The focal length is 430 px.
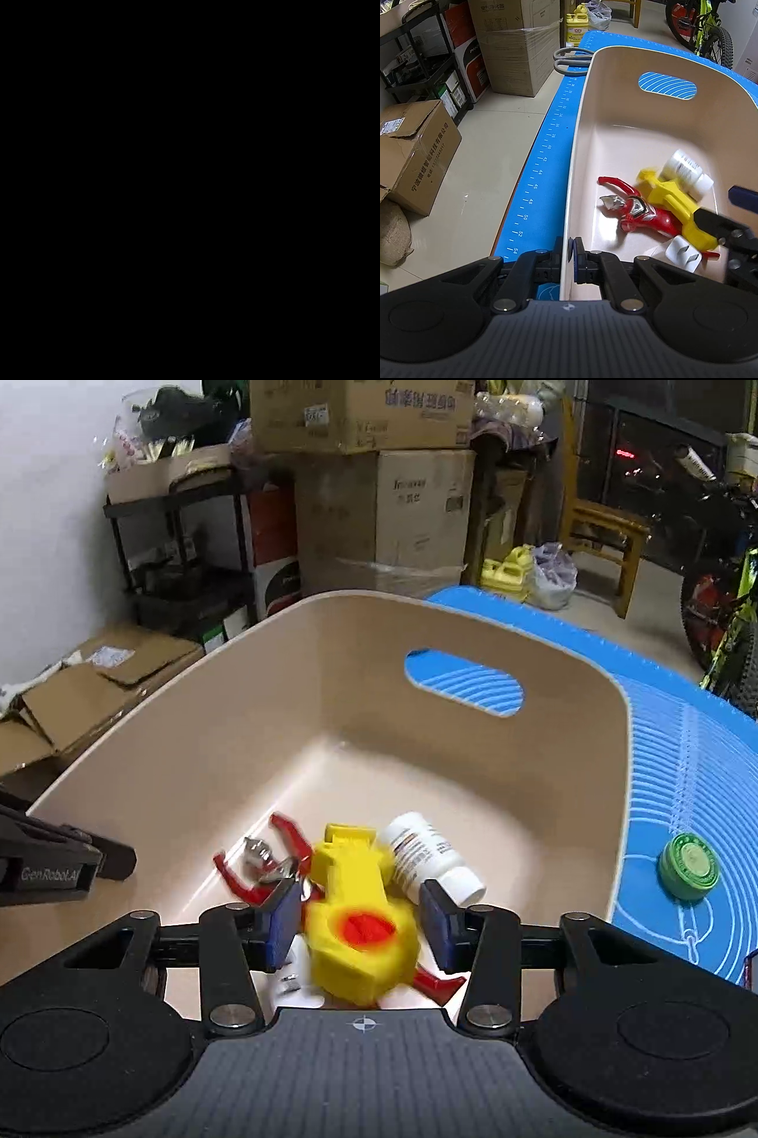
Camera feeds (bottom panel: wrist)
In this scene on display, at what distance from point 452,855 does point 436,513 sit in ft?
3.133

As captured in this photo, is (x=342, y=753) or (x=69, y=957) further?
(x=342, y=753)

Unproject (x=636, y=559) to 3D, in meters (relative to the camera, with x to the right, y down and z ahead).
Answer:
(1.093, -0.862, 1.472)

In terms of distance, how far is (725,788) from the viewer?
1.050 feet

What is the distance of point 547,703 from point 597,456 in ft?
9.391

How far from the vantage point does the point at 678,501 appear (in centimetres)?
197.8

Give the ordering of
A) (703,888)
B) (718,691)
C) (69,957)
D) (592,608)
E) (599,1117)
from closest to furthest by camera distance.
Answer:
(599,1117) < (69,957) < (703,888) < (718,691) < (592,608)

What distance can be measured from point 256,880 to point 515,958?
0.662 ft

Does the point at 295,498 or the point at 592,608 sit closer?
the point at 295,498

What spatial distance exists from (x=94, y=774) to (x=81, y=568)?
106.0 cm

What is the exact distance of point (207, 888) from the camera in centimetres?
23.9

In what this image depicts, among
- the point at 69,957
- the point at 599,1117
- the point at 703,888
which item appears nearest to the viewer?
the point at 599,1117

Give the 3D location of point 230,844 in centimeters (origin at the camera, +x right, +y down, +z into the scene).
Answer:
(-9.3, 5.3, 25.9)

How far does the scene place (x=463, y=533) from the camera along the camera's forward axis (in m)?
1.072

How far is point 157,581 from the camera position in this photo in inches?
36.64

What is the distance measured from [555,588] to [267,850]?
1.645 metres

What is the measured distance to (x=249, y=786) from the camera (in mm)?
273

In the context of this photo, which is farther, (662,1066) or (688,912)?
(688,912)

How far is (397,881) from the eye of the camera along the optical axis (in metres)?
0.223

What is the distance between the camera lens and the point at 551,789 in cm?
25.9

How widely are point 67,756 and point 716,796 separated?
3.137 ft

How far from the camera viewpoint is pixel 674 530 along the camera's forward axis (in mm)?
2131

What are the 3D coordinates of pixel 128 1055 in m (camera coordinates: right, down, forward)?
(-0.033, 0.038, 0.040)
